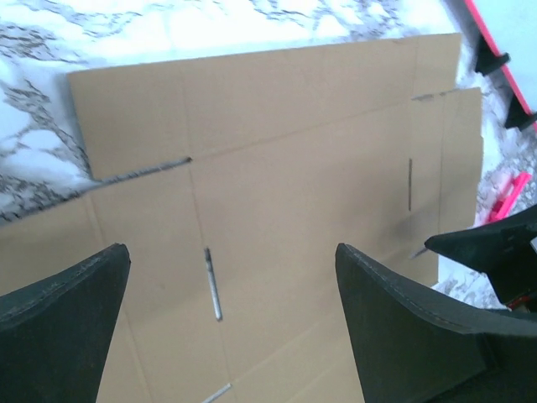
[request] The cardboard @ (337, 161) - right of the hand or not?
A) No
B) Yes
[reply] B
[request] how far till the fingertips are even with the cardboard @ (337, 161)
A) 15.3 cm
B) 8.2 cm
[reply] A
